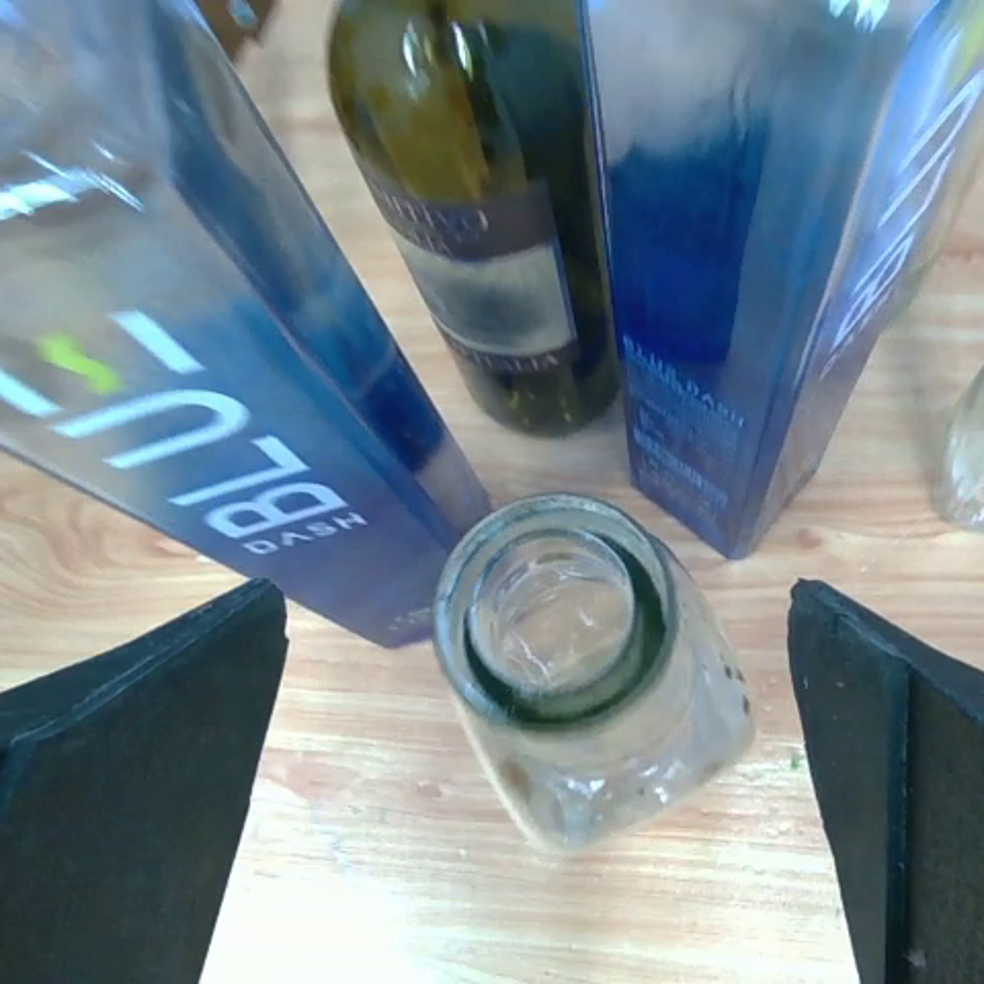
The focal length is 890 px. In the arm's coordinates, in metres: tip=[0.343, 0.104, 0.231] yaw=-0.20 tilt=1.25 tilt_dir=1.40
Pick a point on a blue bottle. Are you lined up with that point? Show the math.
Blue bottle: pixel (37, 244)
Going straight down, the gripper lands at: (612, 739)
Gap right in the picture ≈ -0.058 m
Gap up in the picture ≈ 0.034 m
Picture right, in the arm's axes = (cos(yaw), sin(yaw)) = (cos(-0.20), sin(-0.20)) = (0.980, -0.199)
Picture up, in the arm's axes = (-sin(yaw), cos(yaw)) = (0.199, 0.980)
Move = gap right × picture right + gap up × picture up = -0.058 × (0.980, -0.199) + 0.034 × (0.199, 0.980) = (-0.050, 0.045) m
Target = tip + move = (0.343, 0.104) + (-0.050, 0.045) = (0.293, 0.149) m
Length of the move = √((-0.050)² + 0.045²) = 0.067 m
Lined up (within 0.02 m)? 0.067 ≥ 0.02, so no
